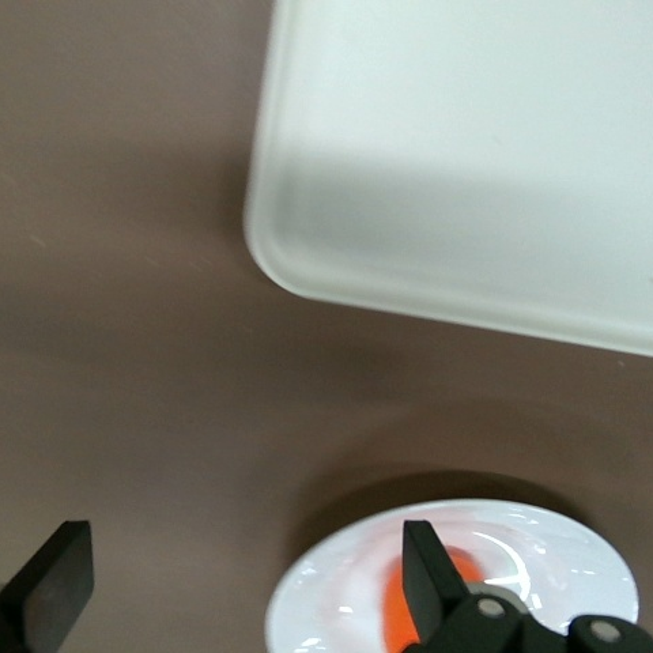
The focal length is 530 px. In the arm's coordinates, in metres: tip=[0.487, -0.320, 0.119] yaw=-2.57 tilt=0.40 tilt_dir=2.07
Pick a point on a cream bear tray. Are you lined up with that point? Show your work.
Cream bear tray: at (495, 151)
Spot straight below the gripper: (267, 340)
Gap right in the picture ≈ 0.102 m
Gap up in the picture ≈ 0.092 m
Picture right, in the arm's axes = (cos(yaw), sin(yaw)) = (cos(-2.57), sin(-2.57)) = (-0.841, -0.541)
Picture up, in the arm's axes = (-sin(yaw), cos(yaw)) = (0.541, -0.841)
Move = gap right × picture right + gap up × picture up = 0.102 × (-0.841, -0.541) + 0.092 × (0.541, -0.841) = (-0.036, -0.133) m
New position = tip + move = (0.487, -0.320) + (-0.036, -0.133) = (0.451, -0.453) m
Length of the move = √((-0.036)² + (-0.133)²) = 0.138 m
Lined up (within 0.02 m)? 0.138 ≥ 0.02, so no
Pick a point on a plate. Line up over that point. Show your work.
Plate: at (550, 578)
Spot straight below the gripper: (267, 340)
Gap right in the picture ≈ 0.170 m
Gap up in the picture ≈ -0.158 m
Picture right, in the arm's axes = (cos(yaw), sin(yaw)) = (cos(-2.57), sin(-2.57)) = (-0.841, -0.541)
Picture up, in the arm's axes = (-sin(yaw), cos(yaw)) = (0.541, -0.841)
Move = gap right × picture right + gap up × picture up = 0.170 × (-0.841, -0.541) + (-0.158) × (0.541, -0.841) = (-0.228, 0.041) m
New position = tip + move = (0.487, -0.320) + (-0.228, 0.041) = (0.259, -0.279) m
Length of the move = √((-0.228)² + 0.041²) = 0.232 m
Lined up before the move (within 0.02 m)? 0.232 ≥ 0.02, so no
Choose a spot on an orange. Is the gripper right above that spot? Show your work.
Orange: at (389, 616)
Spot straight below the gripper: (267, 340)
Gap right in the picture ≈ 0.072 m
Gap up in the picture ≈ -0.181 m
Picture right, in the arm's axes = (cos(yaw), sin(yaw)) = (cos(-2.57), sin(-2.57)) = (-0.841, -0.541)
Picture up, in the arm's axes = (-sin(yaw), cos(yaw)) = (0.541, -0.841)
Move = gap right × picture right + gap up × picture up = 0.072 × (-0.841, -0.541) + (-0.181) × (0.541, -0.841) = (-0.158, 0.113) m
New position = tip + move = (0.487, -0.320) + (-0.158, 0.113) = (0.329, -0.207) m
Length of the move = √((-0.158)² + 0.113²) = 0.194 m
Lined up (within 0.02 m)? 0.194 ≥ 0.02, so no
